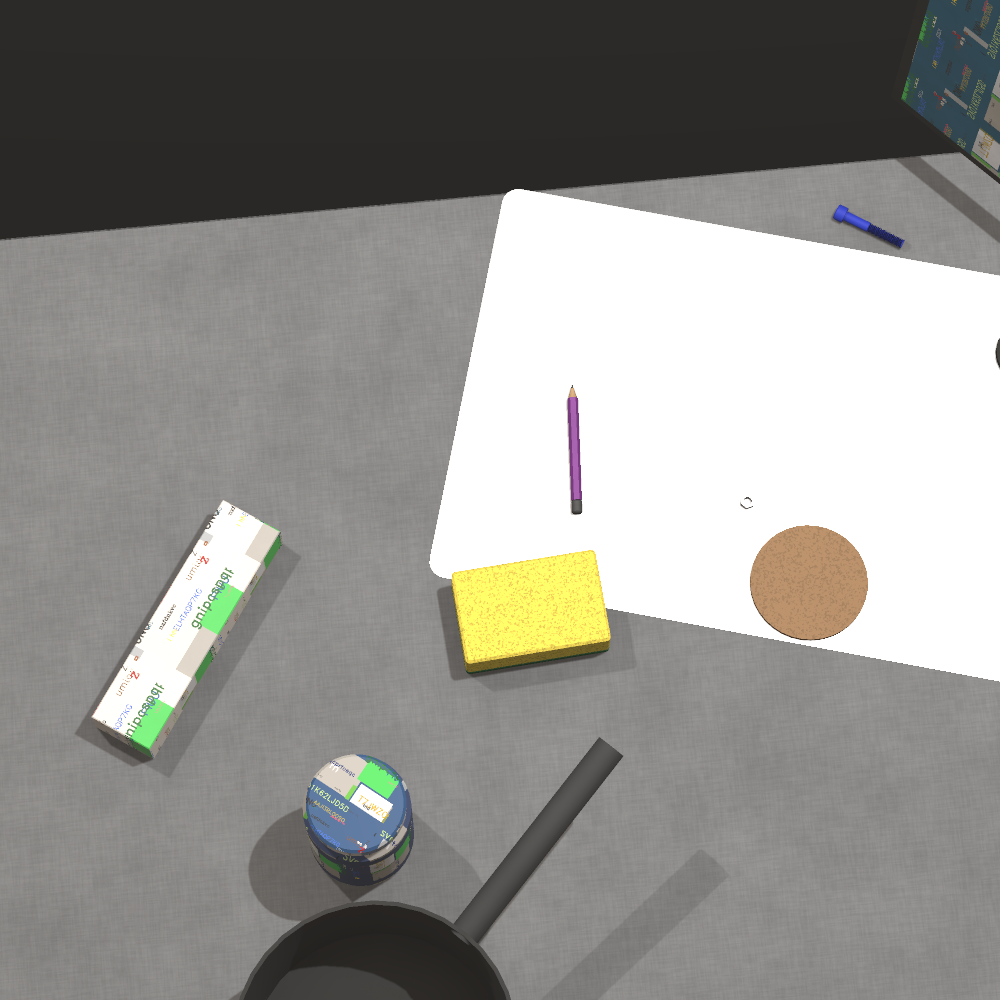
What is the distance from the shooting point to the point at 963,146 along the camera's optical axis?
278.8 cm

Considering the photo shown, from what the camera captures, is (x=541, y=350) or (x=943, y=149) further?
(x=943, y=149)

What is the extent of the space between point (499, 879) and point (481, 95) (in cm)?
103.4

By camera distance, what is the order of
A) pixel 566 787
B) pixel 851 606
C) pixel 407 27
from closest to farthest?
pixel 566 787 < pixel 851 606 < pixel 407 27

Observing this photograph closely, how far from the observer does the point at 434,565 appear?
111.05 inches

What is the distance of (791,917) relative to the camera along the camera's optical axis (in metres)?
2.75

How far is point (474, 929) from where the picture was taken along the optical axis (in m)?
2.63

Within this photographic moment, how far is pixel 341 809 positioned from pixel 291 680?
0.595 feet

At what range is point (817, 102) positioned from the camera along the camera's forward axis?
354.7 cm

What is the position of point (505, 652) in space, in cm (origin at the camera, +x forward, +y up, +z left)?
(276.4, -11.3, -0.4)

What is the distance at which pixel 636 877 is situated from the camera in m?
2.76

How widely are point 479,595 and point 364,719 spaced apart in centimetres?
12.7

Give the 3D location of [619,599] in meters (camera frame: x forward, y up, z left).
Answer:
(2.814, -0.075, -0.090)

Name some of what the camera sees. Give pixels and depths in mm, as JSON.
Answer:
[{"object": "box", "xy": [187, 629], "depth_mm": 2770}, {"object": "jar", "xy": [359, 820], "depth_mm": 2640}]

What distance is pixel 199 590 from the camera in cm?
277.8

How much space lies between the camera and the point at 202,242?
289.0 cm

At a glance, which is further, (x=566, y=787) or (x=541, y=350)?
(x=541, y=350)

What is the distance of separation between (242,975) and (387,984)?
0.11 metres
